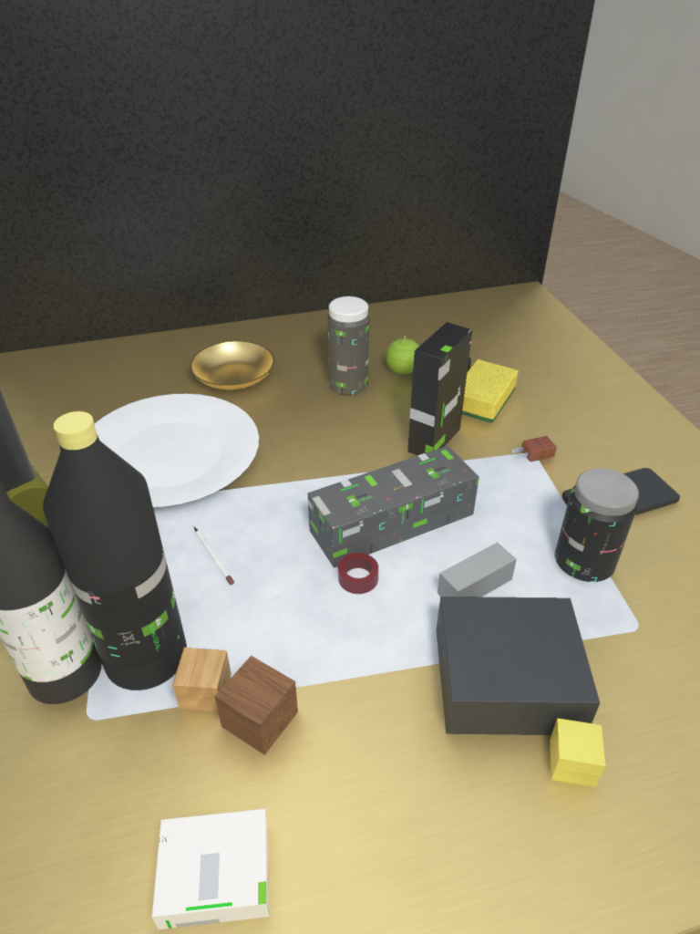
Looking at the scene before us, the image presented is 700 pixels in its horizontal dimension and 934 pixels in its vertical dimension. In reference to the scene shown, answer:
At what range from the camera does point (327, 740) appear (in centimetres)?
69.2

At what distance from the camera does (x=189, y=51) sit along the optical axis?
1039 mm

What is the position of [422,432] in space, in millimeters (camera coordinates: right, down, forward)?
(101, -48, 995)

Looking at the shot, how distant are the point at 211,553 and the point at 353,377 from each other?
0.388m

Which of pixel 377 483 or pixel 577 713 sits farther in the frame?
pixel 377 483

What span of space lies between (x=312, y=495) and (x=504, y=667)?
306 mm

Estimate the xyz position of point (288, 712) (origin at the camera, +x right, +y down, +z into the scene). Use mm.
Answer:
(-60, 240, 694)

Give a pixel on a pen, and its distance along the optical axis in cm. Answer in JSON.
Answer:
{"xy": [214, 556], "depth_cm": 86.6}

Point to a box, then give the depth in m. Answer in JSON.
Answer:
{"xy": [211, 869], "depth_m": 0.575}

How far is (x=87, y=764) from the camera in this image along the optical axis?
67.4 cm

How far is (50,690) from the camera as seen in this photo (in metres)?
0.706

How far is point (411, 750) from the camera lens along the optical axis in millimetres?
684

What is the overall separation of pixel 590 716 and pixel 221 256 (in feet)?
3.106

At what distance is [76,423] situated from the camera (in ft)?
1.856

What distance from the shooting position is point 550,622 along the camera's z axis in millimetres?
726

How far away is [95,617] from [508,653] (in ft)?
1.300

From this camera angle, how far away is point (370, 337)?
1.286 meters

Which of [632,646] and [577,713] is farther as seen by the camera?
[632,646]

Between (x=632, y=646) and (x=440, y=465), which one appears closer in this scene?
(x=632, y=646)
